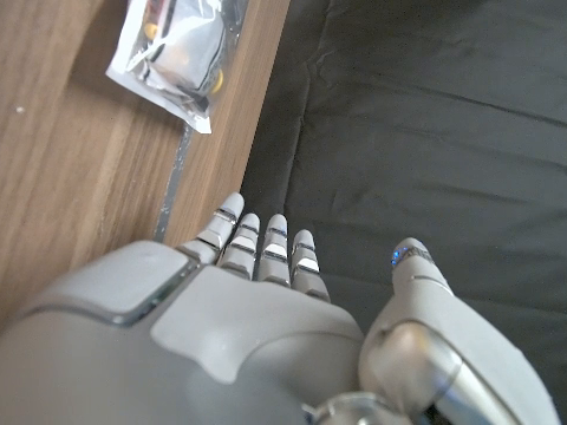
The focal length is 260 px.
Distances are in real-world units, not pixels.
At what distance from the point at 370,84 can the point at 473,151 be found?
247mm

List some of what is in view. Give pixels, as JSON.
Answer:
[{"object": "crinkled clear plastic packet", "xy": [183, 43]}]

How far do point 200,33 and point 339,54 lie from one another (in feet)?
1.566

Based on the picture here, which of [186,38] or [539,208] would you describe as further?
[539,208]

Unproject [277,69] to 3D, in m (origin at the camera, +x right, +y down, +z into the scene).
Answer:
(-0.011, -0.277, 0.563)

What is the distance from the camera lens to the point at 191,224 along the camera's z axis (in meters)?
0.311

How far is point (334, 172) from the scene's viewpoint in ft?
1.697

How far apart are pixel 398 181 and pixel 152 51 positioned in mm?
477

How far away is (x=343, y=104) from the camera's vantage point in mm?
535

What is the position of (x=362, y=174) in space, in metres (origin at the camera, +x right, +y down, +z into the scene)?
(0.159, -0.070, 0.515)

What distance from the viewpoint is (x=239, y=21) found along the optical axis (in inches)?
7.76

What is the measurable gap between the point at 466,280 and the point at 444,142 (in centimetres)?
26.4

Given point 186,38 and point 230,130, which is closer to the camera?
point 186,38

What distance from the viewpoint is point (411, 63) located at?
53.6 cm

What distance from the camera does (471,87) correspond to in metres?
0.524

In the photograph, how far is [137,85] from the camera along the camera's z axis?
5.51 inches

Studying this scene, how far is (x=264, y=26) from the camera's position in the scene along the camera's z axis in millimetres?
401

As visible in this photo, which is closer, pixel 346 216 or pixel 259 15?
pixel 259 15
